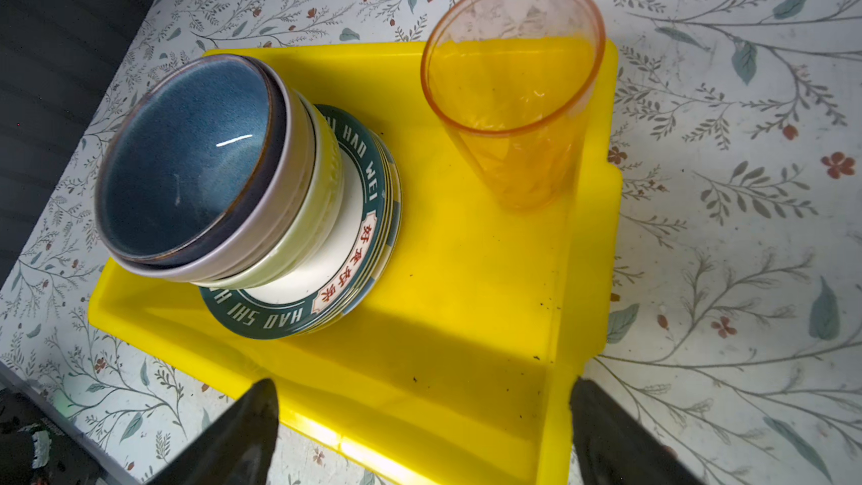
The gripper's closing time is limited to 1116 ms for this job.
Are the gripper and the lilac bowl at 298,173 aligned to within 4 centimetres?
no
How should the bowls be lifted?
Grip the stack gently and keep it level, since the bowls are nested and could slip or chip.
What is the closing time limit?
The gripper's closing time is limited to 1116 ms.
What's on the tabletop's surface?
The tabletop has a pale covering with a pattern of leaves, stems and small reddish flowers.
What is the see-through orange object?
A tumbler
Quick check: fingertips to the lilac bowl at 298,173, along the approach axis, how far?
approx. 13.8 centimetres
